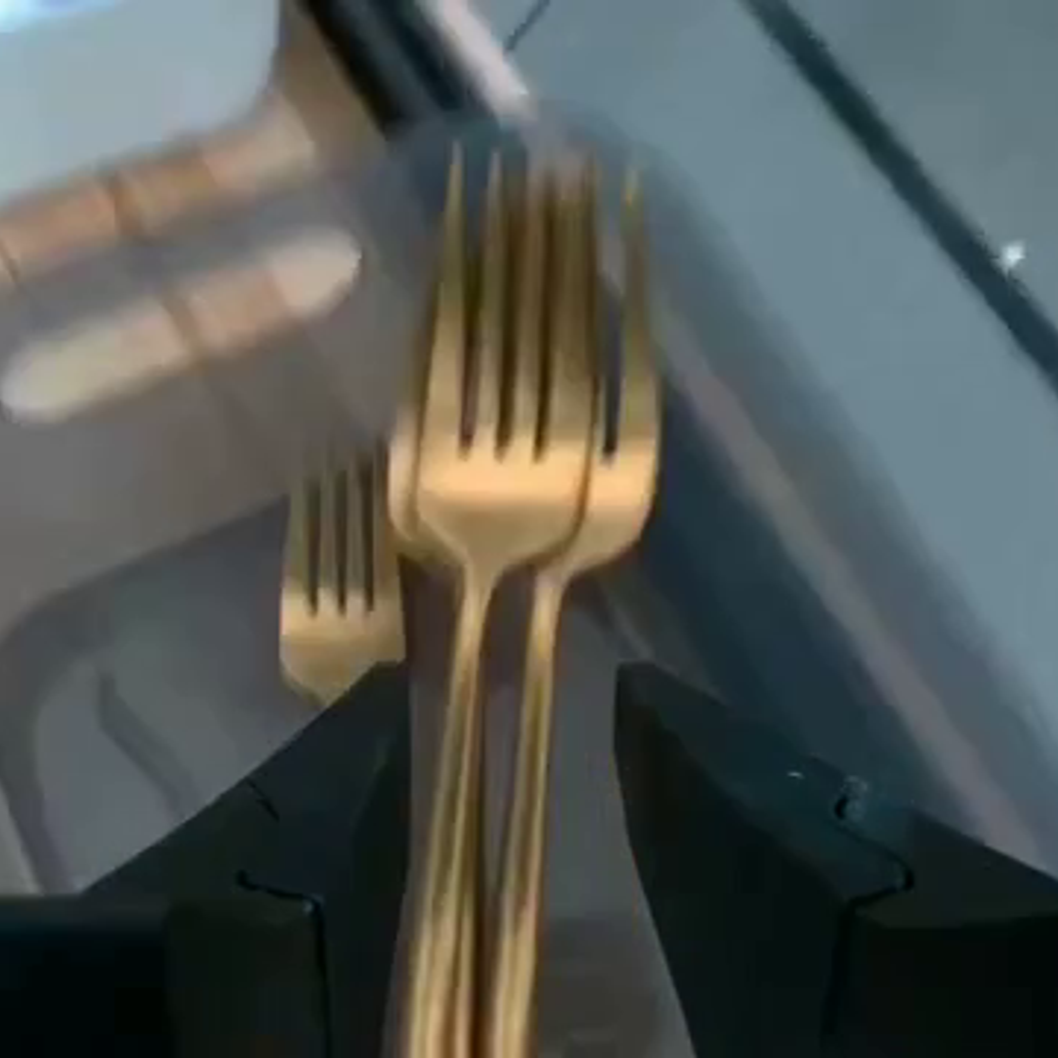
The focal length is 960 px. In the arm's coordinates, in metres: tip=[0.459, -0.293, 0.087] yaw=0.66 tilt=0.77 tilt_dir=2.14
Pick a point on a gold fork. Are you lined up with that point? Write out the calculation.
Gold fork: at (624, 468)
Where the gripper would land if it went straight down: (457, 797)
Offset right in the image ≈ 0.019 m
Offset up in the image ≈ 0.041 m
Image right, in the arm's axes = (cos(yaw), sin(yaw)) = (cos(0.66), sin(0.66)) = (0.790, 0.613)
Image up, in the arm's axes = (-sin(yaw), cos(yaw)) = (-0.613, 0.790)
Move = offset right × image right + offset up × image up = 0.019 × (0.790, 0.613) + 0.041 × (-0.613, 0.790) = (-0.010, 0.044) m
New position = tip + move = (0.459, -0.293) + (-0.010, 0.044) = (0.449, -0.249) m
Length of the move = √((-0.010)² + 0.044²) = 0.045 m
Lined up (within 0.02 m)? 0.045 ≥ 0.02, so no
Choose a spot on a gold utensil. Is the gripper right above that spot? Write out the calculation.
Gold utensil: at (342, 606)
Where the gripper would land if it went straight down: (457, 797)
Offset right in the image ≈ -0.023 m
Offset up in the image ≈ 0.032 m
Image right, in the arm's axes = (cos(yaw), sin(yaw)) = (cos(0.66), sin(0.66)) = (0.790, 0.613)
Image up, in the arm's axes = (-sin(yaw), cos(yaw)) = (-0.613, 0.790)
Move = offset right × image right + offset up × image up = -0.023 × (0.790, 0.613) + 0.032 × (-0.613, 0.790) = (-0.038, 0.011) m
New position = tip + move = (0.459, -0.293) + (-0.038, 0.011) = (0.421, -0.282) m
Length of the move = √((-0.038)² + 0.011²) = 0.040 m
Lined up (within 0.02 m)? 0.040 ≥ 0.02, so no
